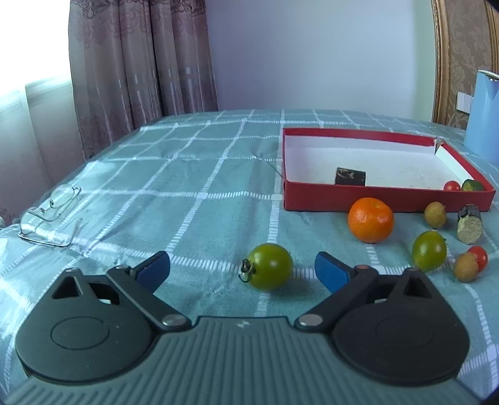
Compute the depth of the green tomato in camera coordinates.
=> about 14.5 cm
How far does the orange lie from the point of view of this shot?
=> about 17.4 cm
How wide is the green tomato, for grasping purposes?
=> about 3.2 cm
